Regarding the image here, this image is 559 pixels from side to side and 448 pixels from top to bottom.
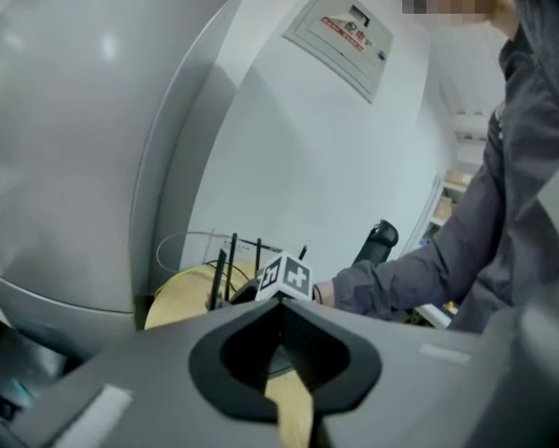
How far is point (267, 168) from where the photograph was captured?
53.2 cm

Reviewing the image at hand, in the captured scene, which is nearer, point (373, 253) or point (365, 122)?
point (365, 122)

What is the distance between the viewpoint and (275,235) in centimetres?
64.1

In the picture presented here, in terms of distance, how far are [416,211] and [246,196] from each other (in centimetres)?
146.8

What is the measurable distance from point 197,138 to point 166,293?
1.787 feet

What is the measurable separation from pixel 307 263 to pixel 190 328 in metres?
0.721

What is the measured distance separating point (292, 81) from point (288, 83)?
15 mm

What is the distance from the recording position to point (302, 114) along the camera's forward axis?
1.606ft

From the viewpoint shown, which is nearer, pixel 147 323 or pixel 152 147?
pixel 152 147

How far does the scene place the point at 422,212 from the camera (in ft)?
4.022

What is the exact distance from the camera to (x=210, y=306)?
0.826 ft

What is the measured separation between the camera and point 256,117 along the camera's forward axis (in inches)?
18.02

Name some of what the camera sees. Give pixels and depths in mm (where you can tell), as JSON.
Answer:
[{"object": "sleeve", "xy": [401, 276]}, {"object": "antennas", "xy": [230, 266], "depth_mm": 314}]

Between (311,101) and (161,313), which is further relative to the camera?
(311,101)

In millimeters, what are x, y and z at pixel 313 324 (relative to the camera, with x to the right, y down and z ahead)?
(18, 52, 73)

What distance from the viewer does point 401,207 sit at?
3.427 feet

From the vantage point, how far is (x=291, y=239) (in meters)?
0.670

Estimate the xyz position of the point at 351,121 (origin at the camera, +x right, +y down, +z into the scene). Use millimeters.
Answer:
(286, -408, 544)
